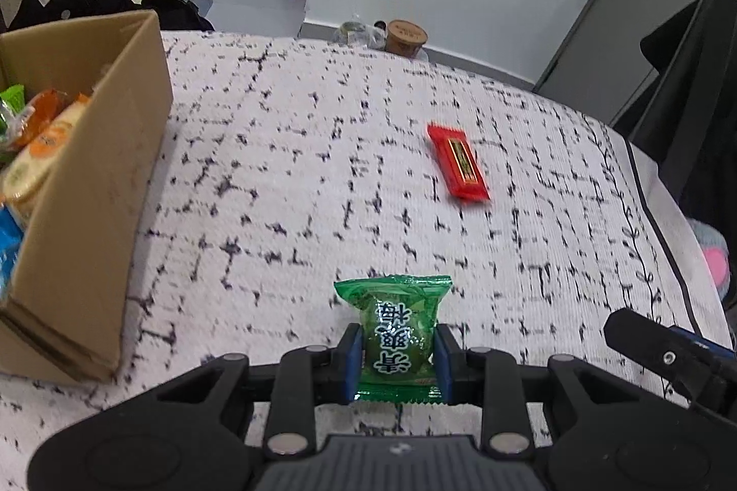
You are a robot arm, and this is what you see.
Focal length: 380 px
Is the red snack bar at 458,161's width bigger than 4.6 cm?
no
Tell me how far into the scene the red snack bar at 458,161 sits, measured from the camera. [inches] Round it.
It's 11 in away.
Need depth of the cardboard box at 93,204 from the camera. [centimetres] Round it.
About 12 cm.
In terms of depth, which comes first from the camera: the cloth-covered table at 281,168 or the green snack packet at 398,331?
Going with the green snack packet.
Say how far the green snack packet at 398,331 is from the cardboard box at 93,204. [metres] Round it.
About 0.14 m apart.
